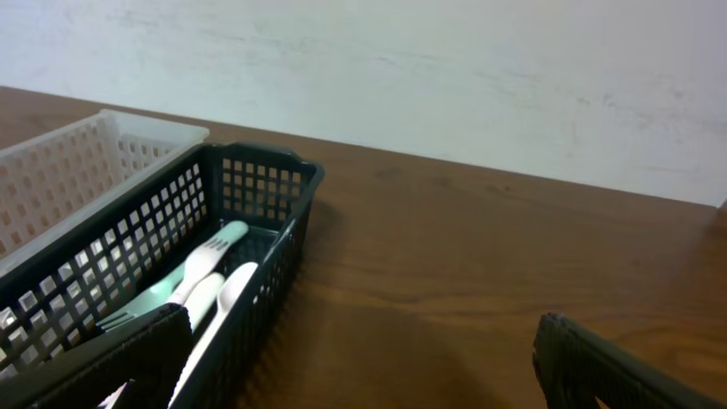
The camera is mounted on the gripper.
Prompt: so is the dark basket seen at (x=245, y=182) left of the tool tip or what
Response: Yep.

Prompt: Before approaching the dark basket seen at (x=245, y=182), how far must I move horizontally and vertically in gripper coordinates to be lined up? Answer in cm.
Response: Left by 11.5 cm, down by 6.2 cm.

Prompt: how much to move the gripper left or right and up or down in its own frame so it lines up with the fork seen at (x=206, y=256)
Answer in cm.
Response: Left by 13.4 cm, down by 10.3 cm.

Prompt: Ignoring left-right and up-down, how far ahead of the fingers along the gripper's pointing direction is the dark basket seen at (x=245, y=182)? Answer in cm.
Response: 26.8 cm.

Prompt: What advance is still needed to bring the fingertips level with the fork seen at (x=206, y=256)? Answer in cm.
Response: 19.7 cm.

